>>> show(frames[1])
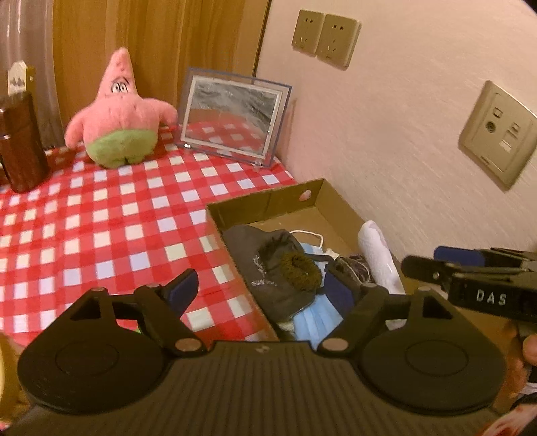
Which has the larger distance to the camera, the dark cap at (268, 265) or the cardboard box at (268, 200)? The cardboard box.
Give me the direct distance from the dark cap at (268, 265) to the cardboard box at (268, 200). Approx. 13.9 centimetres.
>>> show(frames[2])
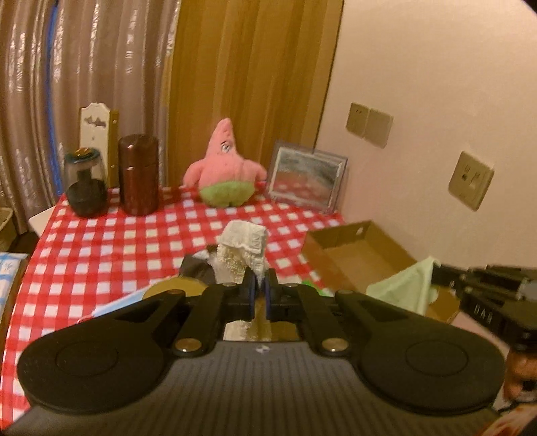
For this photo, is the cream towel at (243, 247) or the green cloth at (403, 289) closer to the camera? The cream towel.
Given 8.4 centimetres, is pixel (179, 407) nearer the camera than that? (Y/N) Y.
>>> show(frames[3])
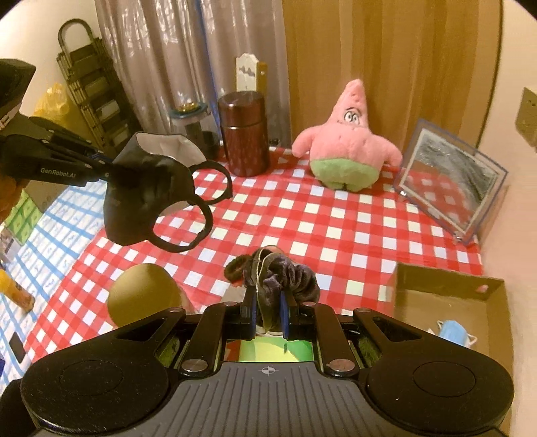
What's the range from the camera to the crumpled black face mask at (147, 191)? Approx. 22.5 centimetres.
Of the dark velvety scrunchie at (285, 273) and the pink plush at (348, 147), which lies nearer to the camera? The dark velvety scrunchie.
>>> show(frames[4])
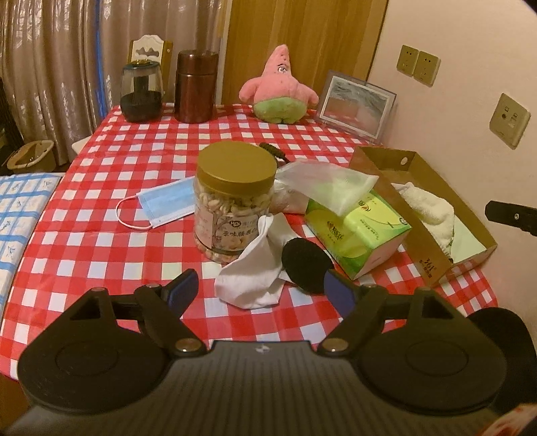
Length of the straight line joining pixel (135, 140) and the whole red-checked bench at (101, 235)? Approx. 29.7 centimetres.
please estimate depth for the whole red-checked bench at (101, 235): Approx. 32.4 centimetres.
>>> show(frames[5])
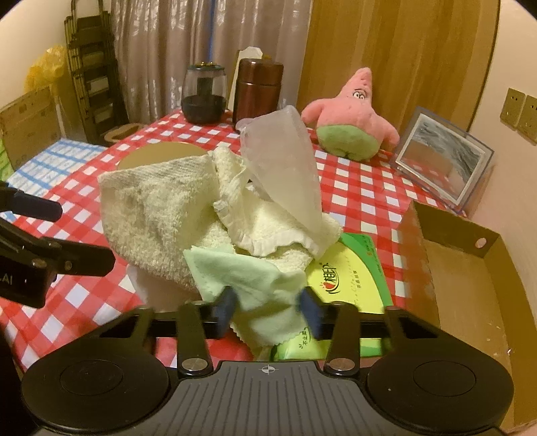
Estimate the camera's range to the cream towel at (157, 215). Approx. 17.0 centimetres.
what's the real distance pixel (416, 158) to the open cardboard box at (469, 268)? Approx. 28.9 centimetres.
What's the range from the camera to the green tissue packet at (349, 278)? Approx. 19.3 centimetres.
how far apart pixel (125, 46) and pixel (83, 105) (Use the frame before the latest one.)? Approx. 52.0 centimetres.
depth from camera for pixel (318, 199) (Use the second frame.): Approx. 72.3 centimetres.
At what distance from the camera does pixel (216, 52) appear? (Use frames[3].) Approx. 126.4 centimetres.
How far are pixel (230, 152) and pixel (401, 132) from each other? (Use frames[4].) Approx. 59.3 centimetres.
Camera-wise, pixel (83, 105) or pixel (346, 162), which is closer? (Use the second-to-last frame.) Pixel (346, 162).
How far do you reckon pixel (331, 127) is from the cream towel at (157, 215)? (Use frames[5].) Approx. 46.3 centimetres.
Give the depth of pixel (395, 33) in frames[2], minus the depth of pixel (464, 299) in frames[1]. 33.8 centimetres.
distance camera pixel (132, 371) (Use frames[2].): Approx. 4.5 centimetres.
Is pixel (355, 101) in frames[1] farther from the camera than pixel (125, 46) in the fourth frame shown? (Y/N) N.
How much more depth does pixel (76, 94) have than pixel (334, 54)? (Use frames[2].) Approx. 38.5 centimetres.
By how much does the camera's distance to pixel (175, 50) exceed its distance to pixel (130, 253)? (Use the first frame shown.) Approx. 13.2 centimetres.
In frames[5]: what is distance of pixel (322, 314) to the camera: Approx. 9.5 centimetres.
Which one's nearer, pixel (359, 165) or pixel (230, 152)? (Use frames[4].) Pixel (230, 152).
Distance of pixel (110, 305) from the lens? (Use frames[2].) Approx. 36.1 centimetres.
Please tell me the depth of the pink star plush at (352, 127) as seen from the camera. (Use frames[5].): Approx. 48.9 centimetres.
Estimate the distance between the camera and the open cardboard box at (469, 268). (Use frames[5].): Approx. 32.5 centimetres.
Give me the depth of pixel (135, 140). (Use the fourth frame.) Approx. 52.9 centimetres.
